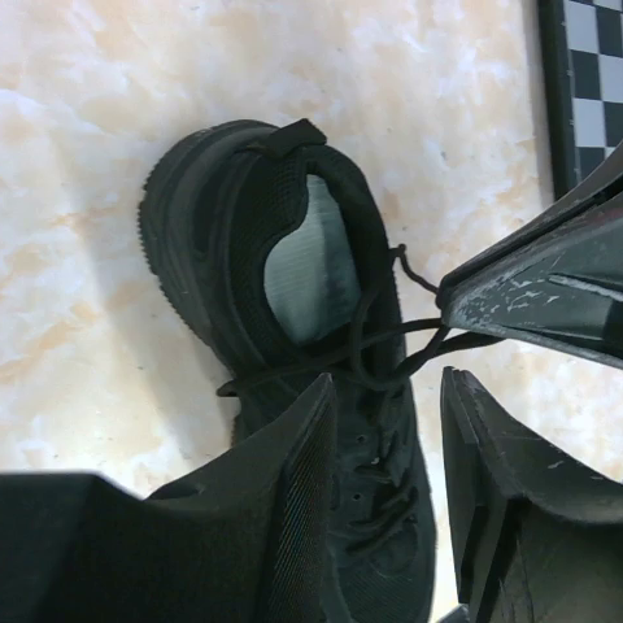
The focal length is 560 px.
Question: How far forward, along the gripper's axis, is the checkerboard near (614, 42) from the tips of the jaws? Roughly is fine.
Answer: 37 centimeters

Question: How far forward, along the gripper's axis, is the shoe near (251, 252) from the tips of the jaws? Roughly is fine.
Answer: 6 centimeters

Question: In which direction and by how much should the end effector translate sideways to align with the checkerboard near (614, 42)? Roughly is fine.
Answer: 17 centimeters to the right

Question: Should the hand be moved left or right to match up with the shoe near (251, 252)?
Answer: Left

